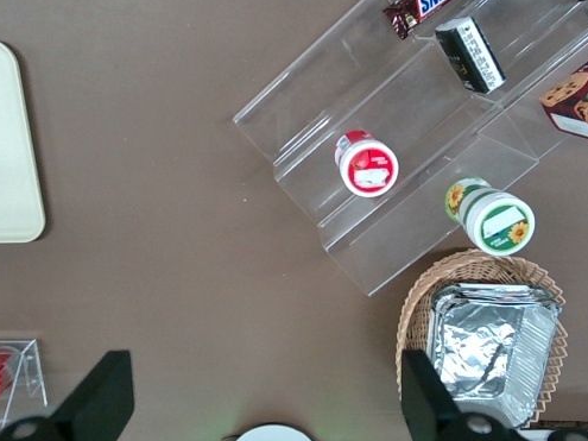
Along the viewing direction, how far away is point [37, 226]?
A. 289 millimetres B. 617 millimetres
B

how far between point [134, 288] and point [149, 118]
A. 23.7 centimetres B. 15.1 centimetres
A

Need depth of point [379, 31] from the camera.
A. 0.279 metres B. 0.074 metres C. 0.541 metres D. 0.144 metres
C

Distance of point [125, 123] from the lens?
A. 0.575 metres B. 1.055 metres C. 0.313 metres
A

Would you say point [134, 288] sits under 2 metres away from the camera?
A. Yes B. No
A

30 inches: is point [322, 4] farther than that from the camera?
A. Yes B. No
B

